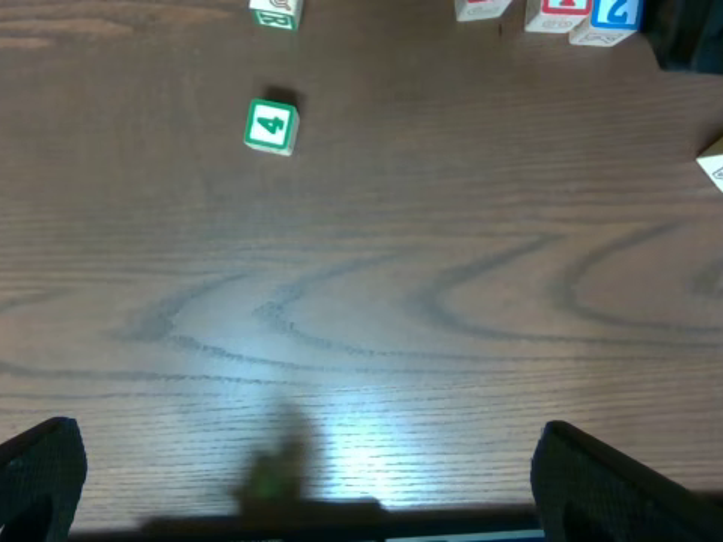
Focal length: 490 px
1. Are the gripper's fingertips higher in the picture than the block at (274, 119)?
No
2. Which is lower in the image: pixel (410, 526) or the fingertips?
Pixel (410, 526)
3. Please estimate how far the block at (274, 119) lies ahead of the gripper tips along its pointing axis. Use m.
Approximately 0.259 metres
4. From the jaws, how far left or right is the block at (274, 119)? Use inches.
Left: 0.7 inches
